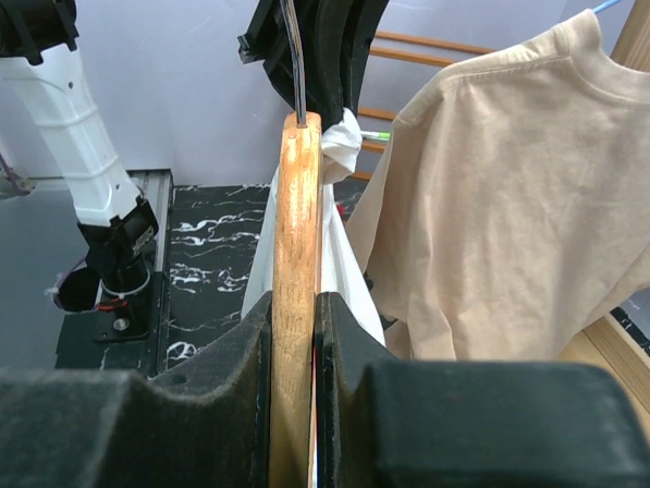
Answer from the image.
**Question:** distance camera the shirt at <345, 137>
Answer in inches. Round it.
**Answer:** 12 inches.

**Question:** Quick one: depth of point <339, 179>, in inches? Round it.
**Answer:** 13 inches.

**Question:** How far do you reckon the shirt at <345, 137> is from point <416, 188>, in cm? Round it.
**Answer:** 8 centimetres.

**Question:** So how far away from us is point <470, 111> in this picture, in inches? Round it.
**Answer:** 13 inches.

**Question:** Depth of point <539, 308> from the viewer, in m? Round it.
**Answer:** 0.44 metres.

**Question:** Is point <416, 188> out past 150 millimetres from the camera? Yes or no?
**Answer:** Yes.

